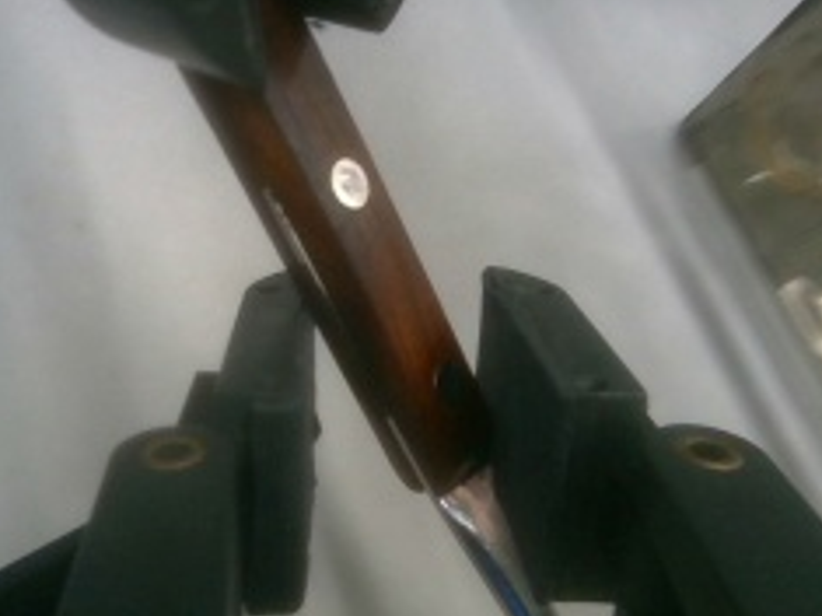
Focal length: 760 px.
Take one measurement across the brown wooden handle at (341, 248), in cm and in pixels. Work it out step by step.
True size ≈ 1.4 cm
Endpoints: (295, 272), (398, 220)
Size in the image = √((398 - 295)² + (272 - 220)²) = 115 px
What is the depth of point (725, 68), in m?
0.23
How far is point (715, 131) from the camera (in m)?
0.19
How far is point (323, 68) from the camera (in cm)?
8.4
